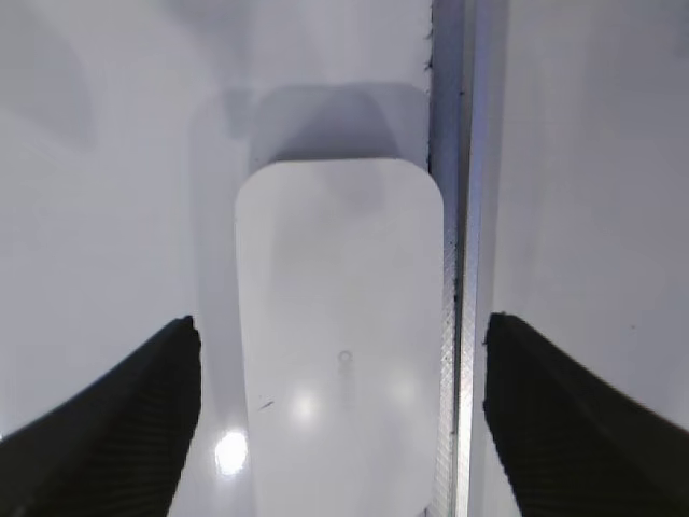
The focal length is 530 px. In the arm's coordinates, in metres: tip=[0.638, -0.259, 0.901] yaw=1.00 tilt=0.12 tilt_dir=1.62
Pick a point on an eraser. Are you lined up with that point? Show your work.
Eraser: at (339, 248)
Going straight down, the gripper lands at: (325, 268)
Error right in the image ~ 0.004 m
Error up in the image ~ 0.006 m
Image right, in the arm's axes = (cos(yaw), sin(yaw)) = (cos(1.00), sin(1.00)) = (0.540, 0.841)
Image up, in the arm's axes = (-sin(yaw), cos(yaw)) = (-0.841, 0.540)
Move = error right * image right + error up * image up = 0.004 * (0.540, 0.841) + 0.006 * (-0.841, 0.540) = (-0.003, 0.007) m
New position = tip + move = (0.638, -0.259) + (-0.003, 0.007) = (0.635, -0.252) m
Distance to move = sqrt((-0.003)**2 + 0.007**2) = 0.008 m
Lined up (within 0.02 m)? 0.008 < 0.02, so yes
